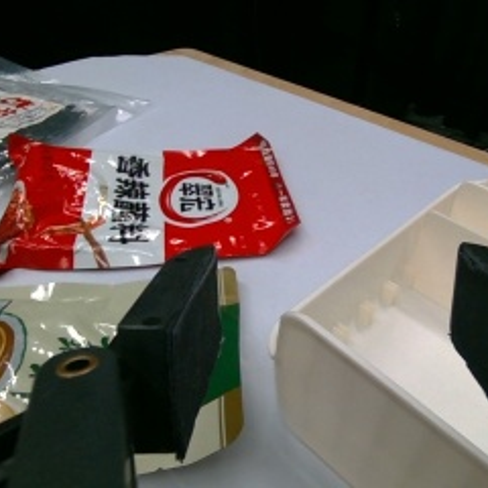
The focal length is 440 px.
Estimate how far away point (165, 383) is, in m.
0.069
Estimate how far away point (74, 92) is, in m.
0.500
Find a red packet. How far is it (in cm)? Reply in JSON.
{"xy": [108, 208], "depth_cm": 33.6}
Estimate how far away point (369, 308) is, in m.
0.258
